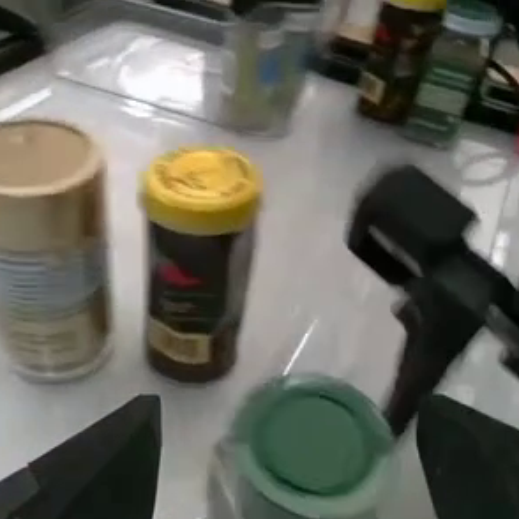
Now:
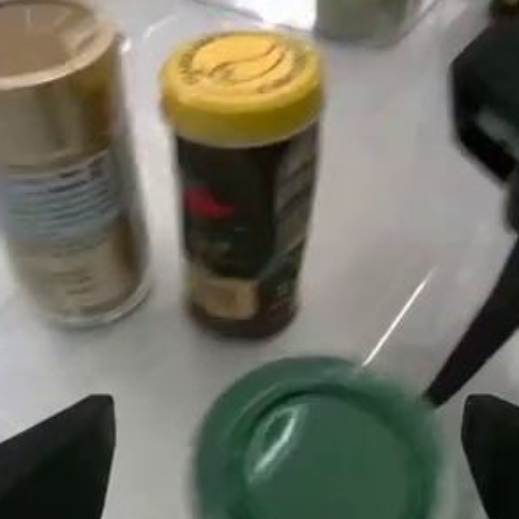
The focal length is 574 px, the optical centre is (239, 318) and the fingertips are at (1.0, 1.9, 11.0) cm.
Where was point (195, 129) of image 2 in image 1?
[171, 221]
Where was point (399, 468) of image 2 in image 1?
[350, 441]
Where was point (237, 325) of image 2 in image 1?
[193, 371]
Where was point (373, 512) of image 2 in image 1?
[338, 467]
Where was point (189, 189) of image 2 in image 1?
[159, 265]
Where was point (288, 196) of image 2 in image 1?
[236, 270]
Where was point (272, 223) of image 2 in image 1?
[225, 291]
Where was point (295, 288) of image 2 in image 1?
[236, 341]
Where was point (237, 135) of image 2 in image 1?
[204, 226]
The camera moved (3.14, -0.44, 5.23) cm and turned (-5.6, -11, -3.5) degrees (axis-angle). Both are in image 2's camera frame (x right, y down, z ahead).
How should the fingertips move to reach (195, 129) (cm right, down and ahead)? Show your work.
Match in image 1: (171, 221)
Lens distortion: small
With the camera's turn undone = (171, 221) rotated by (5.6, 11, 3.5) degrees = (289, 162)
Shift in x = 289 - 195 = 94 px
Pixels from centre = 289 - 239 = 50 px
Depth = (focal length * move right - pixels from centre * move ahead) / shift = (574 * 3.14 - 50 * 5.23) / 94 = (1802.36 - 261.5) / 94 = 1540.86 / 94 = 16.4 cm
Right of the camera = (x - centre x) * depth / focal length = (195 - 239) * 16.4 / 574 = -1.3 cm
Down from the camera = (y - centre y) * depth / focal length = (129 - 318) * 16.4 / 574 = -5.4 cm
Offset = (right, down, depth) - fingertips = (-1.3, -5.4, 16.4) - (1.0, 1.9, 11.0) = (-2.3, -7.3, 5.4) cm
Would the fingertips close on that exact spot? no
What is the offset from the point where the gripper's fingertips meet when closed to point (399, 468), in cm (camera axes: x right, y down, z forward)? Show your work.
Match in image 1: (350, 441)
Lens distortion: small
With the camera's turn undone = (350, 441) rotated by (5.6, 11, 3.5) degrees = (461, 399)
Shift in y = 399 - 468 = -69 px
Pixels from centre = 399 - 318 = 81 px
Depth = (focal length * move down - pixels from centre * move ahead) / shift = (574 * (-0.44) - 81 * 5.23) / (-69) = (-252.56 - 423.63) / (-69) = -676.19 / (-69) = 9.8 cm
Right of the camera = (x - centre x) * depth / focal length = (399 - 239) * 9.8 / 574 = 2.7 cm
Down from the camera = (y - centre y) * depth / focal length = (468 - 318) * 9.8 / 574 = 2.6 cm
Offset = (right, down, depth) - fingertips = (2.7, 2.6, 9.8) - (1.0, 1.9, 11.0) = (1.7, 0.7, -1.2) cm
Would the fingertips close on that exact spot? yes
